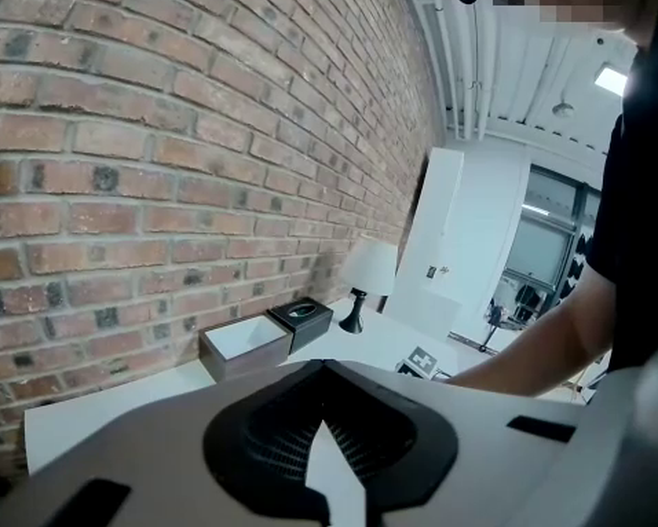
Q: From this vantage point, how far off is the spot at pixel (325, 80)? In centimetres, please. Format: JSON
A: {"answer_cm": 46.8}
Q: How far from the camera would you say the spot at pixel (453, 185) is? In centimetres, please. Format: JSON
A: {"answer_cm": 149.2}
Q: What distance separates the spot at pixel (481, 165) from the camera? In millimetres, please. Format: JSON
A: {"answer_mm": 2159}
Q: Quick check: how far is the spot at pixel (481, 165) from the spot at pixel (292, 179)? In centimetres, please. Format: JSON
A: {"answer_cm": 279.5}
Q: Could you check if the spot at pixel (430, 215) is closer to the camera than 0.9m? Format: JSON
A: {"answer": false}
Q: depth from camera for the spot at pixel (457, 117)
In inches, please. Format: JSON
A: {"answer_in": 70.9}
